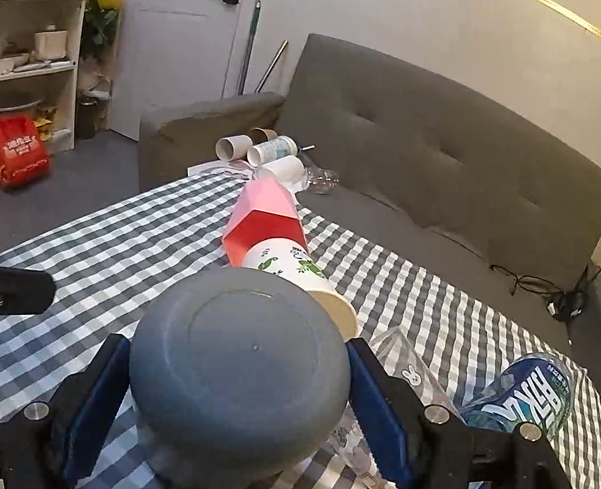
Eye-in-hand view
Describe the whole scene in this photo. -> A table with a checkered cloth stands in front of a dark grey sofa, with assorted cups, containers and other items lying on it. In the foreground, a rounded grey object sits between two gripper fingers. A door and a shelf are visible in the background.
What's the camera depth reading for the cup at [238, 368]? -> about 8.7 centimeters
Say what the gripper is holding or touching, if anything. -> A rounded grey object
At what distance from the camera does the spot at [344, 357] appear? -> about 10.3 centimeters
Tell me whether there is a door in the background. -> Yes, there is a light-coloured door in the background.
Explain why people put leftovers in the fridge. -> The cold slows the growth of bacteria, so the food stays safe to eat for longer.
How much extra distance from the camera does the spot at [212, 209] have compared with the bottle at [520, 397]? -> about 19.2 centimeters
